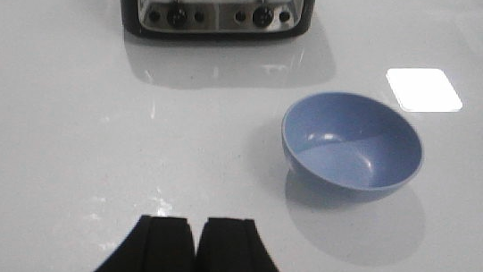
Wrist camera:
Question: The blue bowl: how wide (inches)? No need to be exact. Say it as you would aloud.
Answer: Five inches.

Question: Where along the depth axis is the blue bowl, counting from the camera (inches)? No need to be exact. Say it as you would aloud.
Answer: Nineteen inches.

